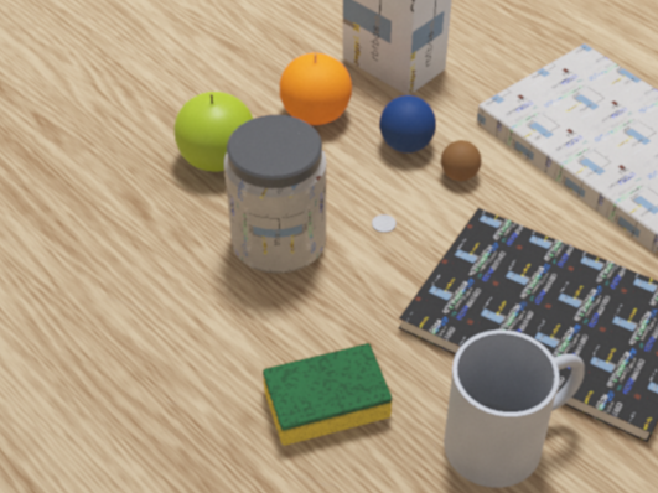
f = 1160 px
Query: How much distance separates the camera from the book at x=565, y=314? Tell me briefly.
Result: The book at x=565, y=314 sits 99.5cm from the camera.
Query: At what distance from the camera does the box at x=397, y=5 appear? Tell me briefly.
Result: The box at x=397, y=5 sits 114.7cm from the camera.
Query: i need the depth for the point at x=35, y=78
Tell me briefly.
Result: The camera is separated from the point at x=35, y=78 by 123.3cm.
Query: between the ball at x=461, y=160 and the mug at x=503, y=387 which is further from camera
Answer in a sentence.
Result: Of the pair the ball at x=461, y=160 and the mug at x=503, y=387, the one farther out is the ball.
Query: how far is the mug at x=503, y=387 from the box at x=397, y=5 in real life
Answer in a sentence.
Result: The box at x=397, y=5 and the mug at x=503, y=387 sit about 42.3cm from each other.
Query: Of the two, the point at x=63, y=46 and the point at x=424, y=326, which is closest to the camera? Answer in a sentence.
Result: Between the point at x=63, y=46 and the point at x=424, y=326, the one closer to the camera is the point at x=424, y=326.
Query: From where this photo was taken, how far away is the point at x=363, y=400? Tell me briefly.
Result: The point at x=363, y=400 sits 91.9cm from the camera.
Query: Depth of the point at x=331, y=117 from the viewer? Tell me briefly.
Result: The point at x=331, y=117 is at a depth of 115.6cm.
